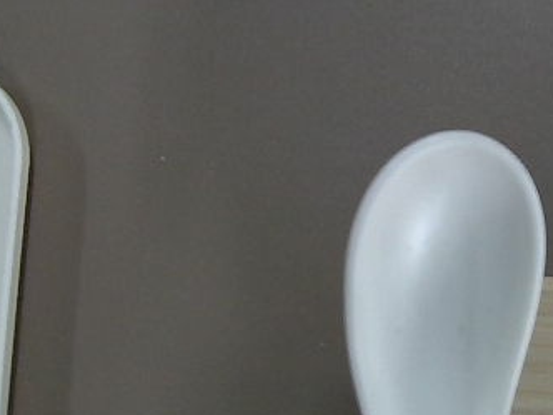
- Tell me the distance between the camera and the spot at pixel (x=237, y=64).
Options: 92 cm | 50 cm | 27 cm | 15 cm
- 27 cm
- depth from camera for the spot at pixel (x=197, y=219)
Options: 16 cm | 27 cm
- 27 cm
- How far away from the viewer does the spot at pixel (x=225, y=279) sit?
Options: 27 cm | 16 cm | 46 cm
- 27 cm
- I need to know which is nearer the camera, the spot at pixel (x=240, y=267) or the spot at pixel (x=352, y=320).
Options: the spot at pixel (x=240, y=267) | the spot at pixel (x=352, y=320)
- the spot at pixel (x=352, y=320)
